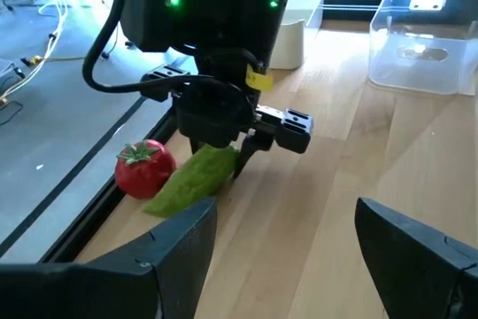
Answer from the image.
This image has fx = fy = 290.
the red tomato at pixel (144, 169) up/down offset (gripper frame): Down by 58 mm
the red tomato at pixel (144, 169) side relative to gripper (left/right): Left
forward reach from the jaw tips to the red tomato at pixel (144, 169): 192 mm
